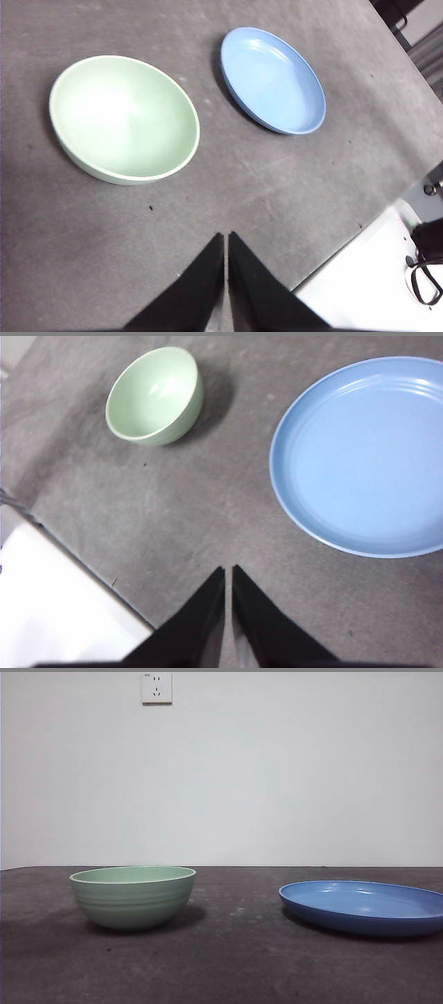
How far apart are the empty blue plate at (273,78) and pixel (383,271) in real space, point to point?

approximately 339 mm

What's the straight distance from pixel (390,75) over to pixel (69,147)?

approximately 786 mm

How far away does the empty blue plate at (273,78) sit from the point where this was shot?

approximately 523 mm

is pixel (69,147) further away than 440 mm from cam
Reply YES or NO.

NO

What's the z-distance of pixel (334,64) from the camera?

approximately 661 mm

Compute the norm of the vector from pixel (181,208) to pixel (258,237).

approximately 101 mm

